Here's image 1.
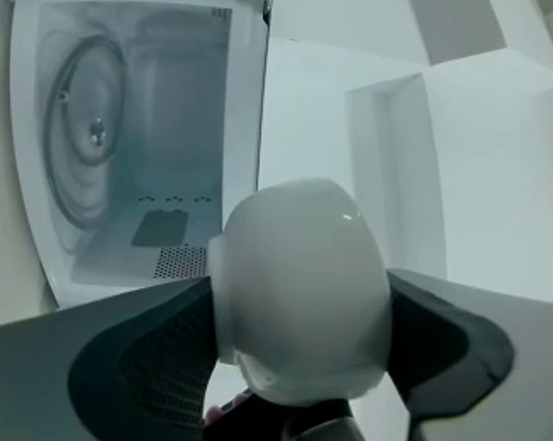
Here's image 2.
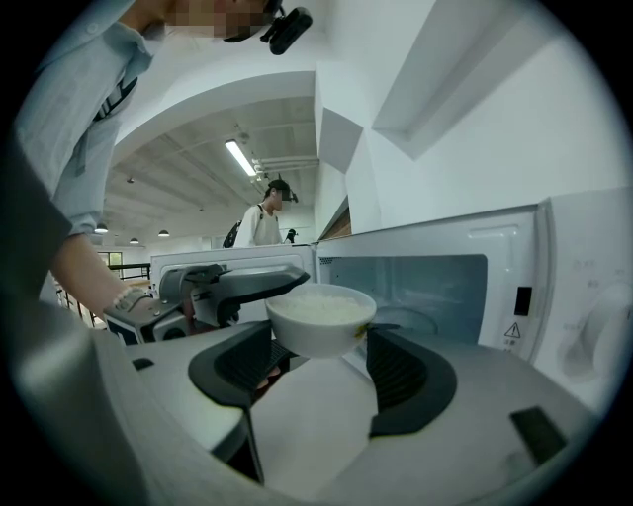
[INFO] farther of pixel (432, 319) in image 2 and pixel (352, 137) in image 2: Pixel (352, 137) in image 2
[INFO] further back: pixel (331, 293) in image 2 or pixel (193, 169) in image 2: Pixel (193, 169) in image 2
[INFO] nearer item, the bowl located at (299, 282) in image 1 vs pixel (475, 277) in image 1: The bowl located at (299, 282) in image 1
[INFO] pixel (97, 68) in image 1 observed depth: 246 millimeters
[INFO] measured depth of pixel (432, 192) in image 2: 415 millimeters
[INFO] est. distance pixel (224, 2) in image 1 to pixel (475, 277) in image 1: 778 millimeters
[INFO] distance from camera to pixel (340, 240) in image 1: 94 millimeters
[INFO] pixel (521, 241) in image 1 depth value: 632 millimeters
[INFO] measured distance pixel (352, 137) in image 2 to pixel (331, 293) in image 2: 701 millimeters
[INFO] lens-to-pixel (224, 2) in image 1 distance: 152 millimeters
